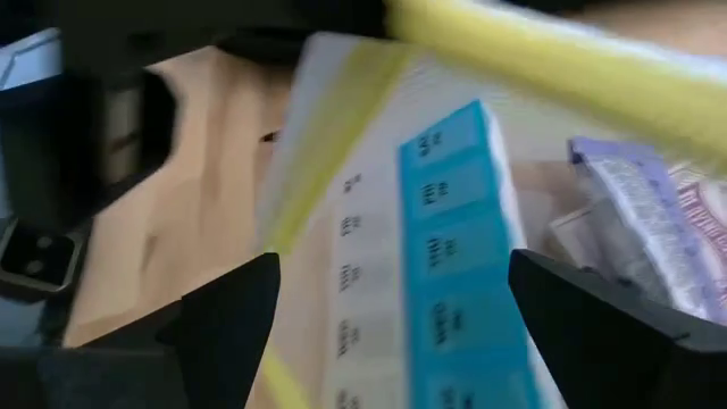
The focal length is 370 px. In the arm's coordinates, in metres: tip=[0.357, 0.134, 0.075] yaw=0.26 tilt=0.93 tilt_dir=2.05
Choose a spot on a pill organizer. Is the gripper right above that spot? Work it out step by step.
Pill organizer: at (456, 261)
Spot straight below the gripper: (420, 300)
Error right in the picture ≈ 0.015 m
Error up in the picture ≈ 0.011 m
Picture right, in the arm's axes = (cos(yaw), sin(yaw)) = (cos(0.26), sin(0.26)) = (0.966, 0.257)
Picture up, in the arm's axes = (-sin(yaw), cos(yaw)) = (-0.257, 0.966)
Move = error right × picture right + error up × picture up = 0.015 × (0.966, 0.257) + 0.011 × (-0.257, 0.966) = (0.012, 0.014) m
New position = tip + move = (0.357, 0.134) + (0.012, 0.014) = (0.369, 0.148) m
Length of the move = √(0.012² + 0.014²) = 0.018 m
Lined up (within 0.02 m)? 0.018 < 0.02, so yes
